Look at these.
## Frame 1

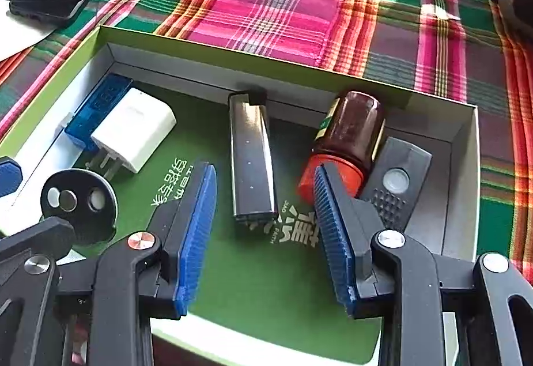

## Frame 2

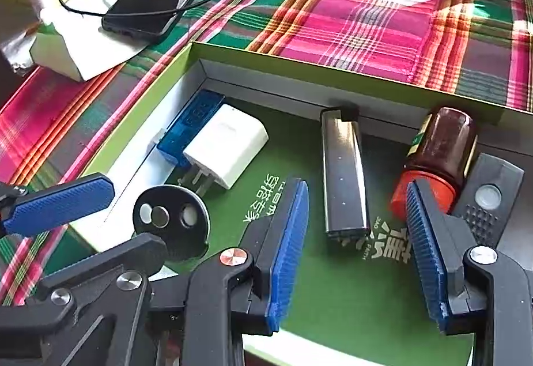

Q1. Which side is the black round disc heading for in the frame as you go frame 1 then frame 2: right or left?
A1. right

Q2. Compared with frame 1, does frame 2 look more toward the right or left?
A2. left

